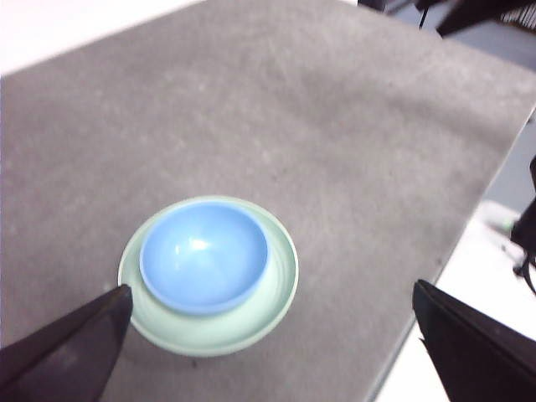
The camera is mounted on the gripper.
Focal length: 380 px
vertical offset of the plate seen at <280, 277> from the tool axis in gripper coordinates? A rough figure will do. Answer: 17 centimeters down
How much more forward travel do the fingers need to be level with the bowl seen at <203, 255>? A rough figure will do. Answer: around 31 centimeters
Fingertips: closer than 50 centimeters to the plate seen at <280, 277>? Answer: yes
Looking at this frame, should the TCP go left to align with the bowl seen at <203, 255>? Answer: yes
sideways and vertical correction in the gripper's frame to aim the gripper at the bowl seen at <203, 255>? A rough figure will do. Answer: 9 centimeters left / 15 centimeters down
